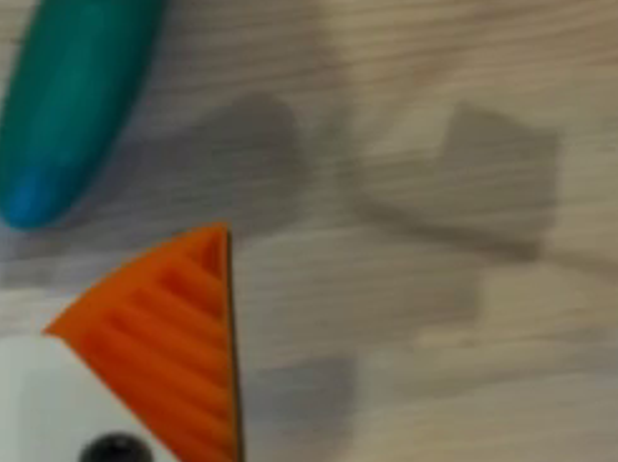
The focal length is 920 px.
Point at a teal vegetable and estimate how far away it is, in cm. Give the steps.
Pixel: (76, 74)
Edges: (18, 55), (138, 95)
Span in pixels = √((138 - 18)² + (95 - 55)²) = 126 px
Physical span ≈ 3.2 cm
Depth = focal length × physical span / span in pixels = 920 × 3.2 / 126 = 23.4 cm
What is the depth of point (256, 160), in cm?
27.1
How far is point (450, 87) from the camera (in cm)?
27.5
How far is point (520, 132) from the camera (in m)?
0.282
